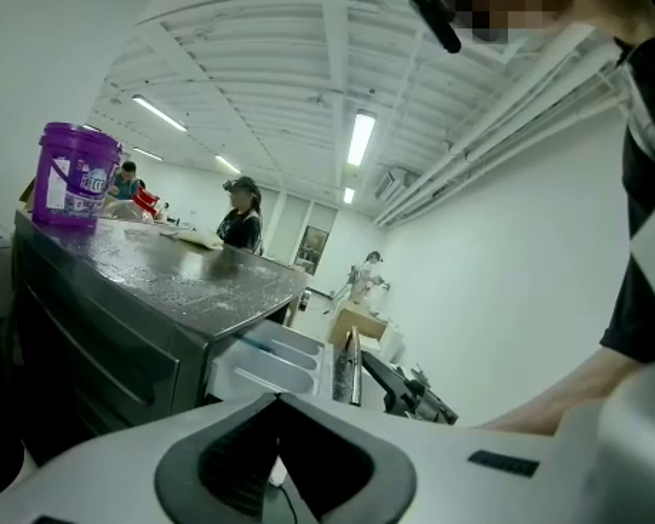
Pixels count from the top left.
Need the closer of the spot at pixel (465,360) and the spot at pixel (199,223) to the camera. the spot at pixel (465,360)
Please tell me the depth of the spot at pixel (201,119) as seen from the camera. [cm] No need to be exact. Write numbers in words. three hundred eighteen centimetres
Could you check which is nearer to the camera, the spot at pixel (367,242) or the spot at pixel (114,236)? the spot at pixel (114,236)
Tell which is farther away: the spot at pixel (247,94) or the spot at pixel (247,316). the spot at pixel (247,94)
Checking: how far is the spot at pixel (201,119) from the spot at pixel (199,223) in cm? No need to be exact. Write numbers in words. two hundred twenty-one centimetres
Give the 3D distance separating the spot at pixel (465,360) and the spot at pixel (247,94). [cm] No need to be exact. Write numbers in words. three hundred seventy-two centimetres
